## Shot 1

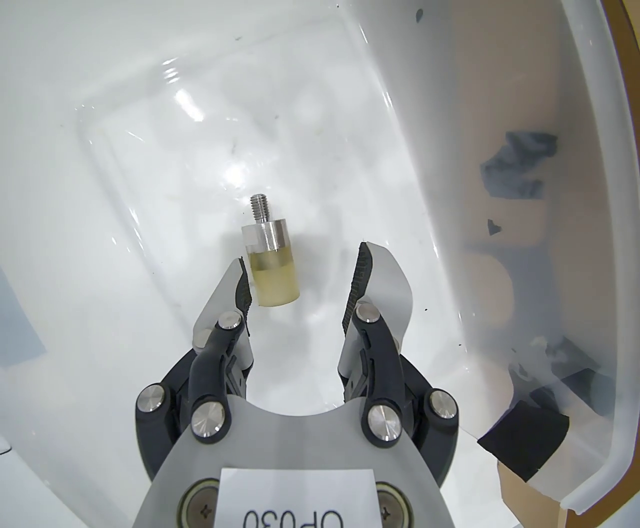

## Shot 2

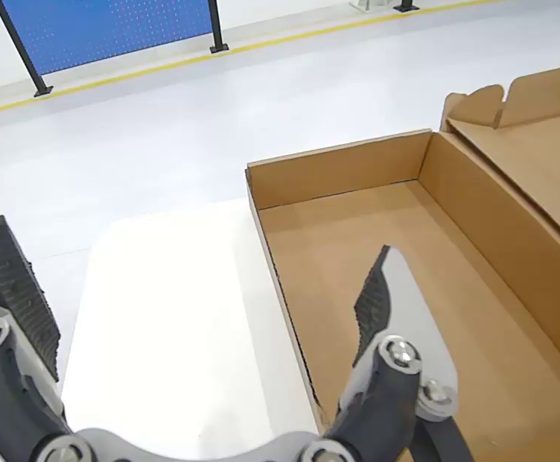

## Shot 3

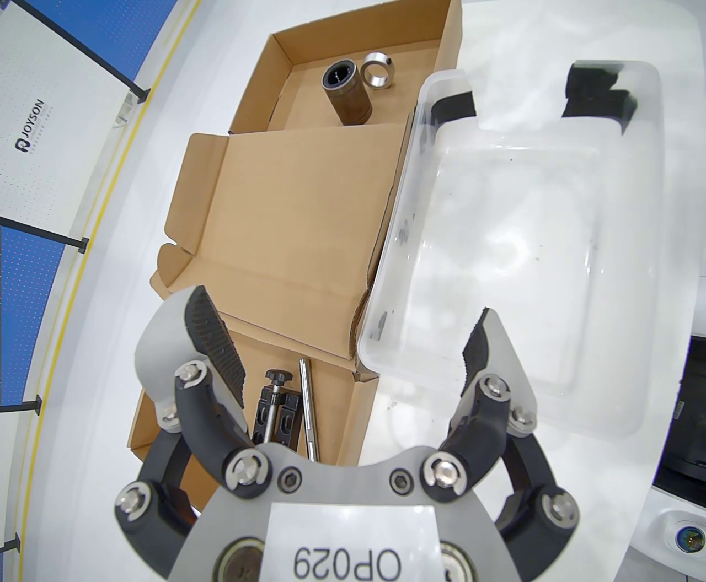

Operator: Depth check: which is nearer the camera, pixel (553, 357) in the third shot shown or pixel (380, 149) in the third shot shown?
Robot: Pixel (553, 357) in the third shot shown.
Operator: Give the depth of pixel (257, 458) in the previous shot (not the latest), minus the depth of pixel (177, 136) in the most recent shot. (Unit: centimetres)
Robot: -183.9 cm.
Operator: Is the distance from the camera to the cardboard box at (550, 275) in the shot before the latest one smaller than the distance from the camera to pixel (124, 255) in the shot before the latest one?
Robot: Yes.
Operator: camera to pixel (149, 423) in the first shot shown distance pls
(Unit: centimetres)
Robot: Roughly 6.5 cm.
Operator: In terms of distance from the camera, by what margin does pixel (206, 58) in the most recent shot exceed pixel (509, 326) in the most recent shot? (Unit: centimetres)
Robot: Roughly 172.7 cm.
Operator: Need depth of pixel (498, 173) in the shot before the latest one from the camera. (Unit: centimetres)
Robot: Roughly 37.9 cm.
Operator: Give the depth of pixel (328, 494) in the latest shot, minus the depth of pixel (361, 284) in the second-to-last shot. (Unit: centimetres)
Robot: -31.1 cm.
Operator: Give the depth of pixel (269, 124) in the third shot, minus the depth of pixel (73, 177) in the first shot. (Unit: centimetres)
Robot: 33.9 cm.
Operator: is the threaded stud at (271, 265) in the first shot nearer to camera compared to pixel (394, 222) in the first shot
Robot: Yes.
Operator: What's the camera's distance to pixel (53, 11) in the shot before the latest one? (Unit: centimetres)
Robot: Roughly 217.0 cm.
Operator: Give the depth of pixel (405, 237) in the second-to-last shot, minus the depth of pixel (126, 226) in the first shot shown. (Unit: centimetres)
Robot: 27.1 cm.
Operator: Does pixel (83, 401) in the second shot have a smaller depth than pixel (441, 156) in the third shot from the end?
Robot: No.
